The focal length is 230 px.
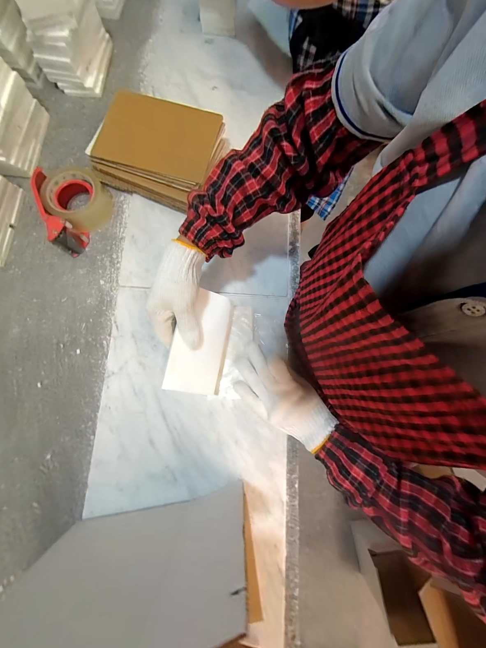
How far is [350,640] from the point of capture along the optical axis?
3.251 feet

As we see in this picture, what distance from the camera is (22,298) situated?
0.421m

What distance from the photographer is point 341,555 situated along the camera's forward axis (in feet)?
3.469

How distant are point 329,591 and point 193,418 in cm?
127.5

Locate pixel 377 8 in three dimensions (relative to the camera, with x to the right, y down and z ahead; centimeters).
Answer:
(22.5, -52.7, 38.9)

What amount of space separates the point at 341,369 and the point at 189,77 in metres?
0.691

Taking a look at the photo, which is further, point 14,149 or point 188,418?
point 14,149

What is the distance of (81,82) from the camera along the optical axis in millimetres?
496

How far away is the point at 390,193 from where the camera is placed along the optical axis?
0.545 ft

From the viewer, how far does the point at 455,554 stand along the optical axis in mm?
213

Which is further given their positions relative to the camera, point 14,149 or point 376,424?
point 14,149

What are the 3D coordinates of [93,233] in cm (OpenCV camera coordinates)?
(-28.8, -17.4, 44.8)

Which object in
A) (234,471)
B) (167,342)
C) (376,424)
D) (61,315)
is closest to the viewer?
(376,424)

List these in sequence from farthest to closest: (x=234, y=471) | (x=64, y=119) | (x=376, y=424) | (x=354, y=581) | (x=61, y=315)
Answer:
(x=354, y=581), (x=64, y=119), (x=61, y=315), (x=234, y=471), (x=376, y=424)

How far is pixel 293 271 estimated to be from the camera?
440 mm

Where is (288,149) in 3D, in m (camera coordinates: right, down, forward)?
(0.049, -0.188, 0.251)

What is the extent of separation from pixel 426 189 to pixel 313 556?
56.39 inches

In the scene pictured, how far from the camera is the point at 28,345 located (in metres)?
0.402

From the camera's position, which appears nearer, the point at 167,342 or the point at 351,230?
the point at 351,230

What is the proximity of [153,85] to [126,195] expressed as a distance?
0.927 feet

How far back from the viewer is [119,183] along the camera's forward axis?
44.0cm

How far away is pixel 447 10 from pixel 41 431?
623 mm

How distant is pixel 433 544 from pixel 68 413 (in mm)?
503
